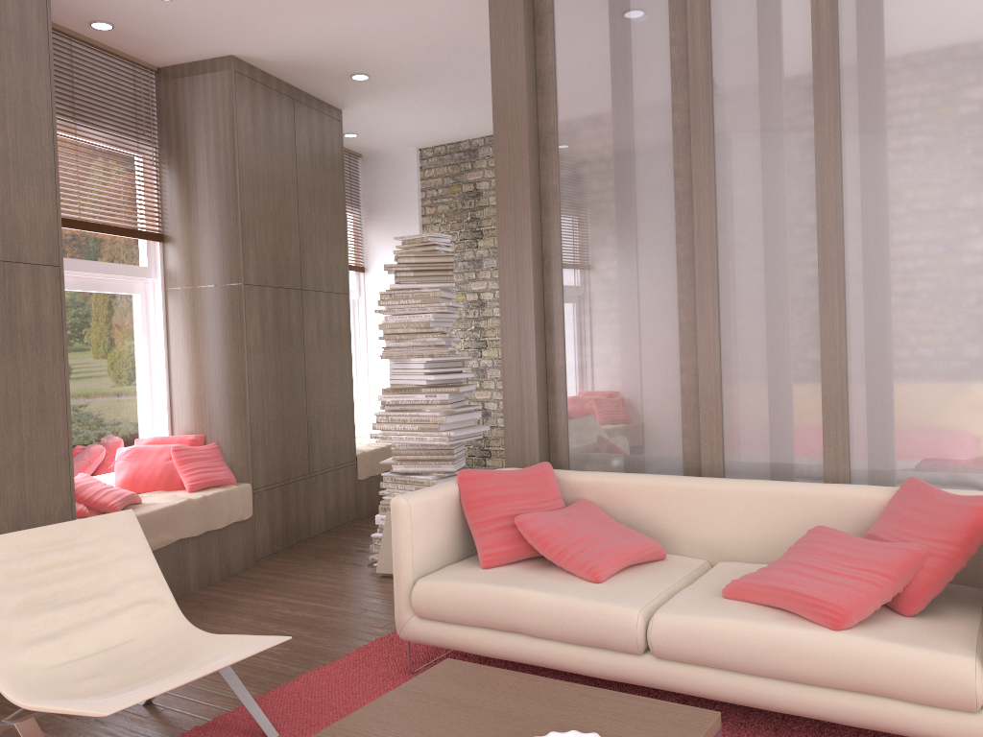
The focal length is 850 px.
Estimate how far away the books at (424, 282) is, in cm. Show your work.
Endpoints: (395, 283), (454, 283)
Real span ≈ 37.9 cm
Span in pixels = 454 − 395 = 59 px
Depth = focal length × real span ÷ span in pixels = 850 × 37.9 ÷ 59 = 546.0 cm
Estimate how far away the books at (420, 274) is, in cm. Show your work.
Endpoints: (393, 273), (452, 273)
Real span ≈ 37.8 cm
Span in pixels = 452 − 393 = 59 px
Depth = focal length × real span ÷ span in pixels = 850 × 37.8 ÷ 59 = 544.6 cm
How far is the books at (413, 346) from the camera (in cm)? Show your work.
Endpoints: (382, 346), (450, 346)
Real span ≈ 43.3 cm
Span in pixels = 450 − 382 = 68 px
Depth = focal length × real span ÷ span in pixels = 850 × 43.3 ÷ 68 = 541.2 cm
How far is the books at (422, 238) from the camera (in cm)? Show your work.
Endpoints: (393, 237), (451, 238)
Real span ≈ 37.0 cm
Span in pixels = √((451 − 393)² + (238 − 237)²) = 58 px
Depth = focal length × real span ÷ span in pixels = 850 × 37.0 ÷ 58 = 542.2 cm
